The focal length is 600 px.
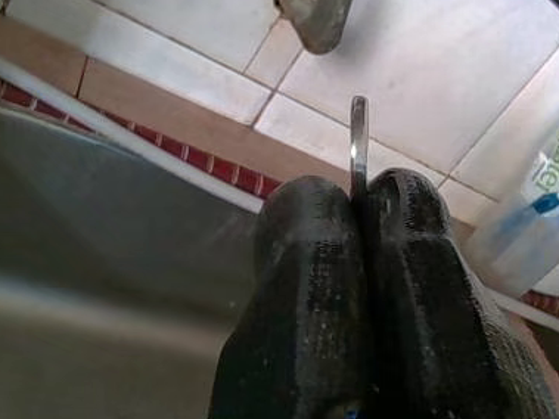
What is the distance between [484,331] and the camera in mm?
63

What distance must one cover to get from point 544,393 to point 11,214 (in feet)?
1.161

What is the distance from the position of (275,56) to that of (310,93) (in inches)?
1.68

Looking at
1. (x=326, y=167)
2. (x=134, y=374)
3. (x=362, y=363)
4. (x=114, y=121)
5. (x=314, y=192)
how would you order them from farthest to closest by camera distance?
1. (x=326, y=167)
2. (x=134, y=374)
3. (x=114, y=121)
4. (x=314, y=192)
5. (x=362, y=363)

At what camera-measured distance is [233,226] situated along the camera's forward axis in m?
0.402

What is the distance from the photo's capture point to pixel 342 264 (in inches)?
2.92

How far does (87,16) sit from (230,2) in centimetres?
9.3

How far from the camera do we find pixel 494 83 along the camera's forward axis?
0.476m

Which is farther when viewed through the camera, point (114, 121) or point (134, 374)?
point (134, 374)

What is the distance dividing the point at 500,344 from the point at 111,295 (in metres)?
0.389

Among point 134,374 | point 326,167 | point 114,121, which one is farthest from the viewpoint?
point 326,167

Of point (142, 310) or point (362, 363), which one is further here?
point (142, 310)

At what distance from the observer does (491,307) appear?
6.9cm

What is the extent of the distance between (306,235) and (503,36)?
1.415ft

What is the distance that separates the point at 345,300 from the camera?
0.068 m

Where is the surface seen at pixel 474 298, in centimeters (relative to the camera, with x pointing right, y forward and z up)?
(2.2, 6.7, -1.0)

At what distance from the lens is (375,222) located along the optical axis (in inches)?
3.38

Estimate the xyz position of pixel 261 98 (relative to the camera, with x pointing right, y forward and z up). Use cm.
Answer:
(-1.3, 44.4, 8.4)

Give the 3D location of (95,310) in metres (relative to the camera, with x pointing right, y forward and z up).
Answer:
(-0.128, 0.424, -0.070)

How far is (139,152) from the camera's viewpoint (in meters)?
0.356

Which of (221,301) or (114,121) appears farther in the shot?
(221,301)

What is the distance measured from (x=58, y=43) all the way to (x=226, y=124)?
126 mm

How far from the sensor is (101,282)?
413 millimetres
